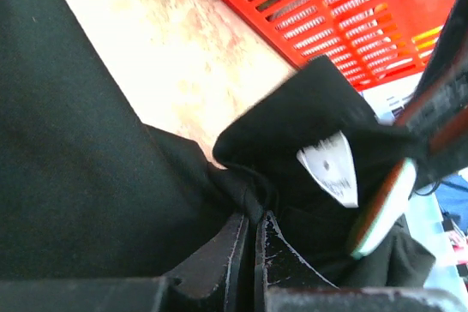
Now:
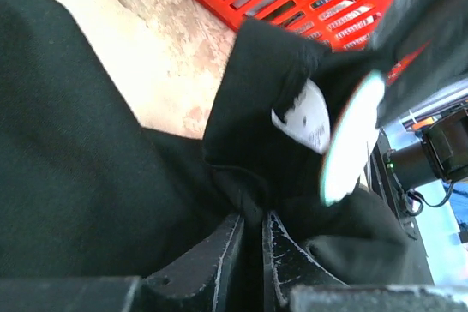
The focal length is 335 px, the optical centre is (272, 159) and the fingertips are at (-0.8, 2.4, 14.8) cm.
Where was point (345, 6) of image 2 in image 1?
out of view
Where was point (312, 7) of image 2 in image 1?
out of view
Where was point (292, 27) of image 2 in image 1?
[286, 0]
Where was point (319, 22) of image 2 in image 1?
out of view
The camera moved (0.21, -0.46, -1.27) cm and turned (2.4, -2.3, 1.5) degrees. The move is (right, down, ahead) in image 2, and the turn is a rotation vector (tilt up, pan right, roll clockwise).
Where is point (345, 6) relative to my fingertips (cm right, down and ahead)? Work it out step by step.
In image 1: out of view, so can't triangulate
Estimated depth ≈ 28.2 cm
Right of the camera = (x − centre x) × depth / focal length = (345 − 272) × 28.2 / 335 = 6.1 cm
Down from the camera = (y − centre y) × depth / focal length = (6 − 159) × 28.2 / 335 = -12.9 cm
Offset = (right, down, depth) − fingertips = (6.1, -12.9, 28.2) − (-0.8, 2.4, 14.8) = (6.9, -15.3, 13.4) cm
Between the fingers? no
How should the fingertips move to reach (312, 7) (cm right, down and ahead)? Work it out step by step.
In image 1: out of view, so can't triangulate
Estimated depth ≈ 28.6 cm
Right of the camera = (x − centre x) × depth / focal length = (312 − 272) × 28.6 / 335 = 3.4 cm
Down from the camera = (y − centre y) × depth / focal length = (7 − 159) × 28.6 / 335 = -13.0 cm
Offset = (right, down, depth) − fingertips = (3.4, -13.0, 28.6) − (-0.8, 2.4, 14.8) = (4.2, -15.4, 13.8) cm
Between the fingers? no
